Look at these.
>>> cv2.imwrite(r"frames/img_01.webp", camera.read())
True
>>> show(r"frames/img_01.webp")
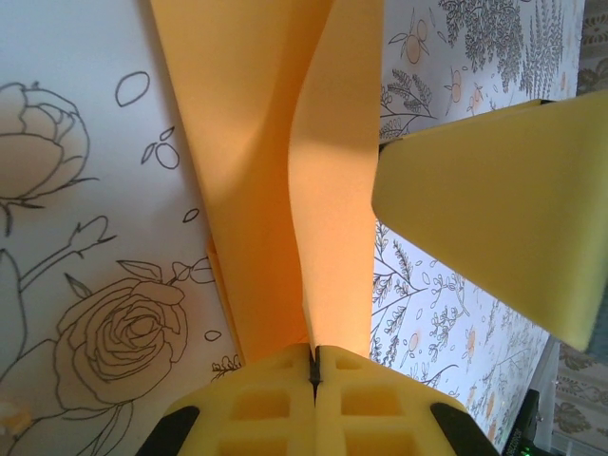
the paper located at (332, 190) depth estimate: 0.10 metres
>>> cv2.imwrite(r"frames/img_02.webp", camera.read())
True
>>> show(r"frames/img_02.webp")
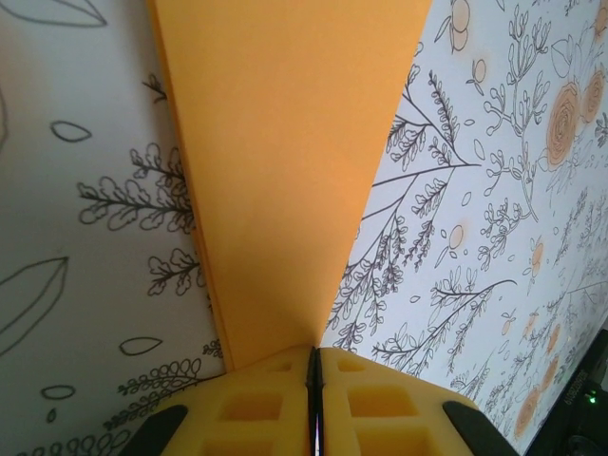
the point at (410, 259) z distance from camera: 0.12 metres
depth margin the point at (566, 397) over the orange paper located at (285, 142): 0.26 metres
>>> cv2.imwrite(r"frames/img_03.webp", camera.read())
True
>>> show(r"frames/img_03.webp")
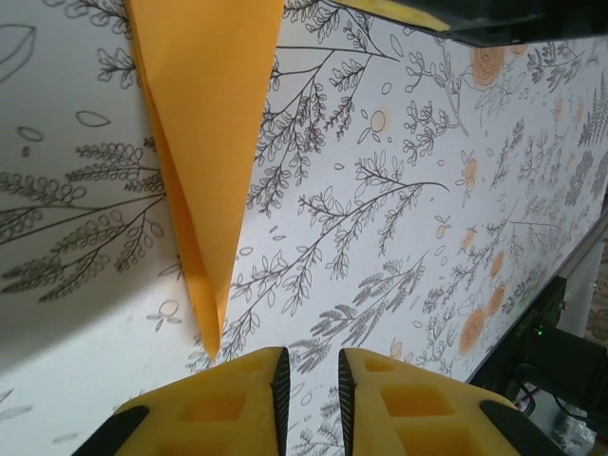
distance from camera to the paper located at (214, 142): 0.11 metres
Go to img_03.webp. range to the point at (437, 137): 0.19 metres
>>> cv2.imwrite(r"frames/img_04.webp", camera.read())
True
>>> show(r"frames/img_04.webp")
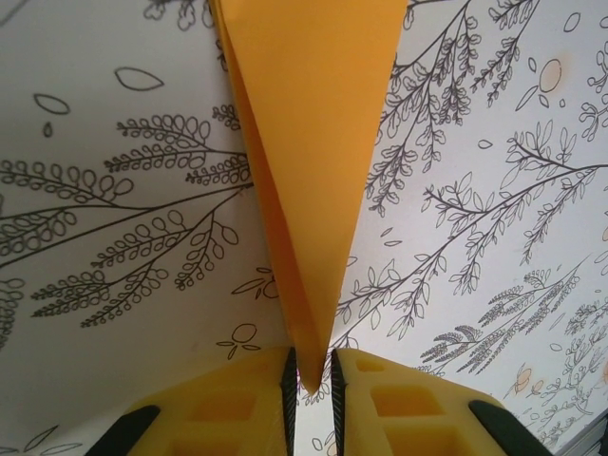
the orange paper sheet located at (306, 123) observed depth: 0.07 metres
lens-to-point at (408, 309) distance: 0.11 metres
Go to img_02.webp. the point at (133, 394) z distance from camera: 0.07 metres
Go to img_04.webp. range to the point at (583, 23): 0.10 metres
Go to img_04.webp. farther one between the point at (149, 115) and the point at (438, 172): the point at (438, 172)
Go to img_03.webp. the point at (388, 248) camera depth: 0.18 metres
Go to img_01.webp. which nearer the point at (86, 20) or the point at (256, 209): the point at (86, 20)
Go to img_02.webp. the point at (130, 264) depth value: 0.06 metres
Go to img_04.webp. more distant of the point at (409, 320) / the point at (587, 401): the point at (587, 401)
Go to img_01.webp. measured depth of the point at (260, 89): 0.08 metres
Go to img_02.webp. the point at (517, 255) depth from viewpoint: 0.18 metres
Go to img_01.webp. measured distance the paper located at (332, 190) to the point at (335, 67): 0.03 metres
